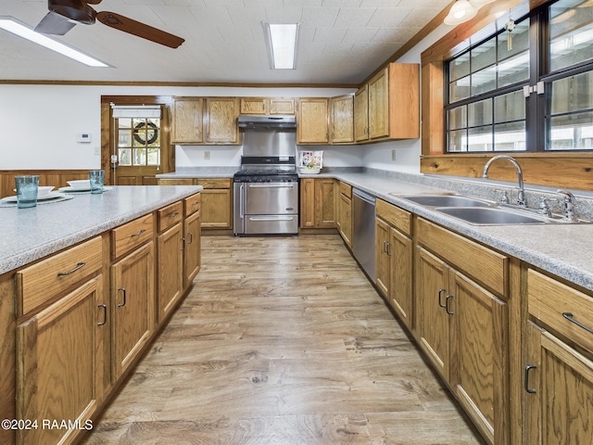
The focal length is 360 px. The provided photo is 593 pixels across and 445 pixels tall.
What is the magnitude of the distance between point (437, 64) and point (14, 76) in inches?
231

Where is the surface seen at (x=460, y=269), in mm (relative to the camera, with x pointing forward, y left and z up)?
(1405, -642, -183)

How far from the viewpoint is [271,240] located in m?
4.93

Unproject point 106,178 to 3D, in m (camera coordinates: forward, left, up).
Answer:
(5.58, 2.95, 0.68)

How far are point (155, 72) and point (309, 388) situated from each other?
15.7ft

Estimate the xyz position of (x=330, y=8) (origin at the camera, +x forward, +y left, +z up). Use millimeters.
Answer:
(2930, -275, 1739)

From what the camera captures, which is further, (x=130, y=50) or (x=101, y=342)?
(x=130, y=50)

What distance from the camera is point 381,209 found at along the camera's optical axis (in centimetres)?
264

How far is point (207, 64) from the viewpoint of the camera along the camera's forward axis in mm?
4523

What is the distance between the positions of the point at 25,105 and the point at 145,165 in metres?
2.01

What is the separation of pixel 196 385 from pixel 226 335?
52cm

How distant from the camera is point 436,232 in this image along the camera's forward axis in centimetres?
165

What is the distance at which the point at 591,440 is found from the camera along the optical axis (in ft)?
2.55

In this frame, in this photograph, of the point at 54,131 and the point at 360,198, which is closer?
the point at 360,198

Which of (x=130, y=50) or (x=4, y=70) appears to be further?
(x=4, y=70)

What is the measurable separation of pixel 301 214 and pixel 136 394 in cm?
382

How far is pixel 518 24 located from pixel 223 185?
386 cm

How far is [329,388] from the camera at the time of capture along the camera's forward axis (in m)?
1.66

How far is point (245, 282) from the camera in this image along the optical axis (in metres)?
3.18

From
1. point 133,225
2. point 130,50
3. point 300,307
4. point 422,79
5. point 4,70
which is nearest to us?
point 133,225

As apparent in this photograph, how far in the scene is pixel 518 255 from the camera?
3.30 ft

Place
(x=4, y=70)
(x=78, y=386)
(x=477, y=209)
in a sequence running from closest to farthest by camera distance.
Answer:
1. (x=78, y=386)
2. (x=477, y=209)
3. (x=4, y=70)

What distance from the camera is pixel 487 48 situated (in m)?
2.62
